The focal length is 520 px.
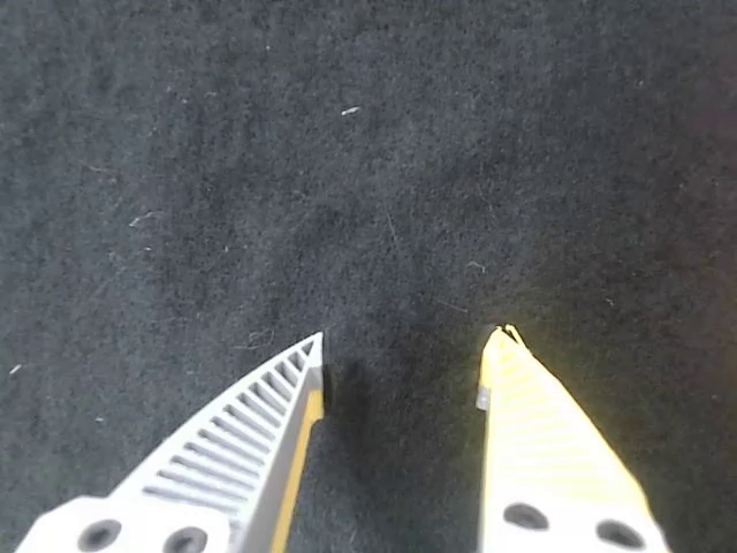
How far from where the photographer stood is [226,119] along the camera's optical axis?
140mm

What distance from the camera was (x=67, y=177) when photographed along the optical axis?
14.3cm

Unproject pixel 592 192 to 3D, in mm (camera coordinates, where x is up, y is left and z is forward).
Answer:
(19, -60, 133)

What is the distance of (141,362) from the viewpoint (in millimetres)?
139

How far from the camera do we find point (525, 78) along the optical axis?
135 millimetres

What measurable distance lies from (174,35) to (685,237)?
143mm

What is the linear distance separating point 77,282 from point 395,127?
3.72 inches

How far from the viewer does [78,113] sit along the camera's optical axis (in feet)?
0.47

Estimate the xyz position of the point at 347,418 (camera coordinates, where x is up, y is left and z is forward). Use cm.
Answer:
(-3.8, 0.2, 13.5)

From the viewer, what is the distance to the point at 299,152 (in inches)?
5.45

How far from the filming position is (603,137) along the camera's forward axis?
0.13 metres

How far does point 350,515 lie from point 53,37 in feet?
0.50

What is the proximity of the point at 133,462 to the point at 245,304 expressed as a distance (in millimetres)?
51

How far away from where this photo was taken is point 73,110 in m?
0.14

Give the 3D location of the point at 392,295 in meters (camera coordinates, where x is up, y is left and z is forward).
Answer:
(-0.007, -0.009, 0.135)

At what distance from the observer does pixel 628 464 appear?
130mm

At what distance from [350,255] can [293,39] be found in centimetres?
5.9

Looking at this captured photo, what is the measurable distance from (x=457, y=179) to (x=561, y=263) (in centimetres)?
3.4
